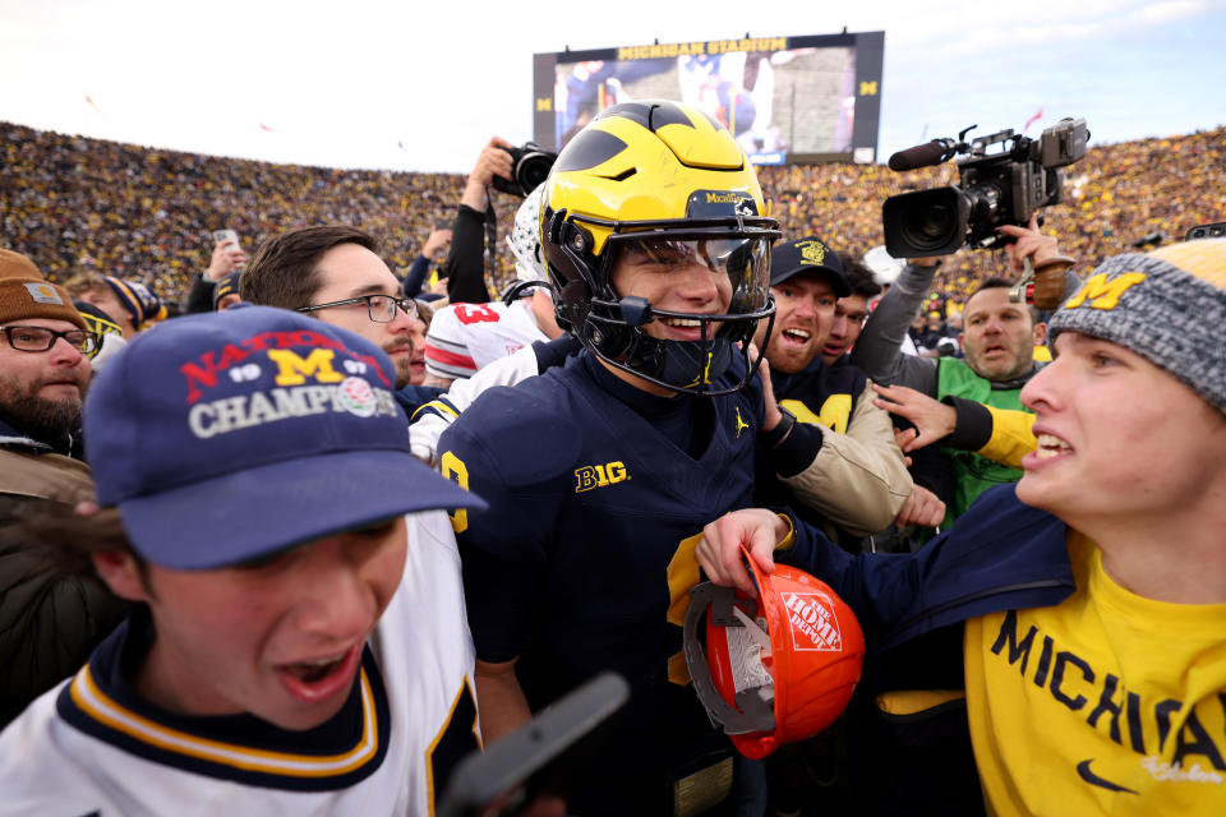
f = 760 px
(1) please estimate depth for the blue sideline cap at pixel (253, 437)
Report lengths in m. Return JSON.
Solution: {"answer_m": 0.465}
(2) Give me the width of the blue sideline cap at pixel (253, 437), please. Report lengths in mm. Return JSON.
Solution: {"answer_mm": 155}
